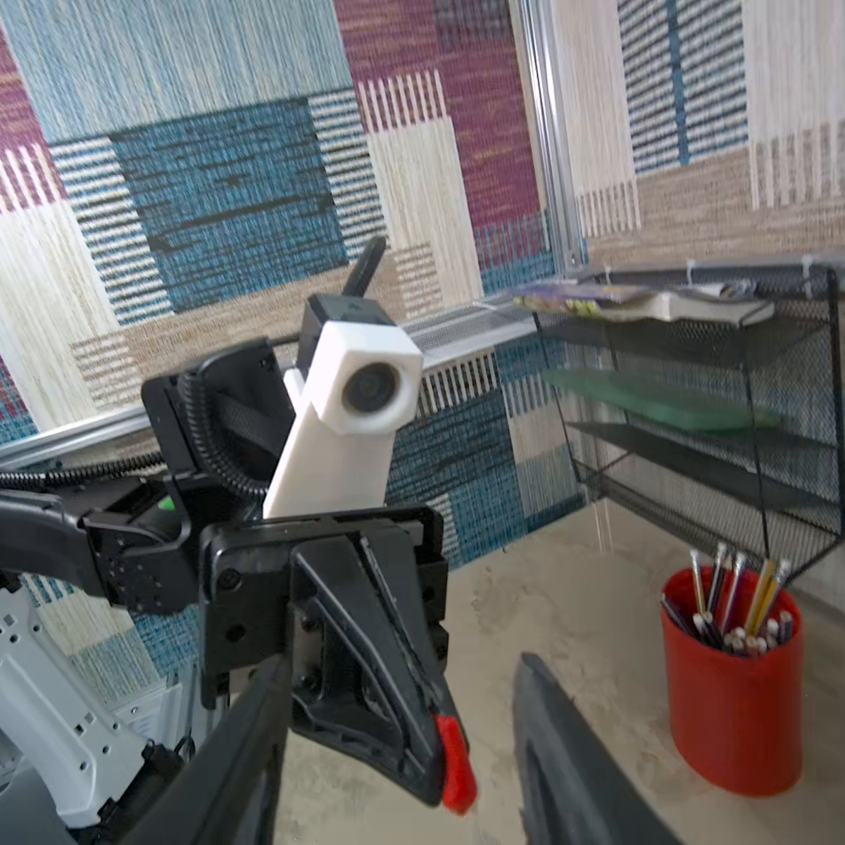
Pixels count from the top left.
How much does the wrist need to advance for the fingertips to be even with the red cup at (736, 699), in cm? 19.4 centimetres
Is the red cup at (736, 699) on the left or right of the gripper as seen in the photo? right
